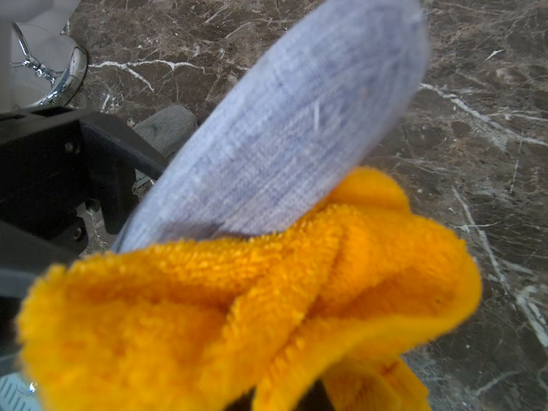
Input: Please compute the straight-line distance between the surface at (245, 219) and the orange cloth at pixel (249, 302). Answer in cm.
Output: Roughly 1.9 cm.
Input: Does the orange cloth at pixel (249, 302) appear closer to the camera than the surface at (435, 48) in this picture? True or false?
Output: True.
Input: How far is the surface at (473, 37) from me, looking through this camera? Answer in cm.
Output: Roughly 24.0 cm.
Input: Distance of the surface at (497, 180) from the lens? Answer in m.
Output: Roughly 0.205 m.
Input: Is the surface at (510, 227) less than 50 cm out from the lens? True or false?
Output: True.
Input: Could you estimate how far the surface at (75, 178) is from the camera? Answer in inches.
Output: Roughly 4.7 in.
